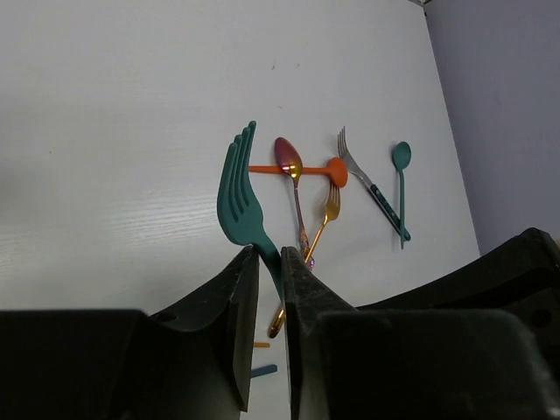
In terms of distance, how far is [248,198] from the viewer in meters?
0.135

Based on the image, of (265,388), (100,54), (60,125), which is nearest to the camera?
(60,125)

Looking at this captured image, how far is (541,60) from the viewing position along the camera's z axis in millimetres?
625

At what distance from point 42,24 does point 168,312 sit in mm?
309

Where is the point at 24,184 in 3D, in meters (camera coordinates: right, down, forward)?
(-0.188, -0.023, 0.248)

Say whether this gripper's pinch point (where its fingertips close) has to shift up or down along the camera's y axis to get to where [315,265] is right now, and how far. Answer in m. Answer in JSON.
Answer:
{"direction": "down", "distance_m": 0.044}

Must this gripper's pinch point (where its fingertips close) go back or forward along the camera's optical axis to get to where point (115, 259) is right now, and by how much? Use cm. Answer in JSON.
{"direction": "forward", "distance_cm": 12.8}

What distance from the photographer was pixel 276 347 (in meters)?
0.359

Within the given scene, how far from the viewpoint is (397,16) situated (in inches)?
24.99

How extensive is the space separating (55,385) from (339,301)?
67 millimetres

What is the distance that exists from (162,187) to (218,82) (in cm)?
13.5

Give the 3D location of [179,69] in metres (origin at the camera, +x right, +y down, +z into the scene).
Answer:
(-0.102, -0.145, 0.339)

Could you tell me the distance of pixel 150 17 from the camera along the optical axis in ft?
1.077

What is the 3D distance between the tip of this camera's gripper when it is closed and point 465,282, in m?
0.094

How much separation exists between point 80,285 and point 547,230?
774 mm

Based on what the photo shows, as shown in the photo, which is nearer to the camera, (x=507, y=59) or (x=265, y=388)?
(x=265, y=388)

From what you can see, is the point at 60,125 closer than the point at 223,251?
Yes

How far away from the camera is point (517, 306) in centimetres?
14.1

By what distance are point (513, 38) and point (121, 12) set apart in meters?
0.701

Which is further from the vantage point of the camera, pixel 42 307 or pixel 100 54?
pixel 100 54

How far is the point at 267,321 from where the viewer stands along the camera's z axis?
1.175 ft

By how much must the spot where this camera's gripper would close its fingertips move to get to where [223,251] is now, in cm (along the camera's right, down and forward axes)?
(-5.2, 2.0, 19.0)

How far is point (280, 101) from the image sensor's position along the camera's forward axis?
0.416m

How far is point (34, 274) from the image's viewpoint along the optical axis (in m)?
0.243

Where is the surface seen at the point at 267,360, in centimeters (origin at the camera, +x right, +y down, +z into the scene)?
(-1.6, 14.9, 35.1)

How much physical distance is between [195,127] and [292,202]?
0.138 metres

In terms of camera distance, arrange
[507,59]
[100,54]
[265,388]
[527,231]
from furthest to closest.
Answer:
[507,59] > [265,388] > [100,54] > [527,231]
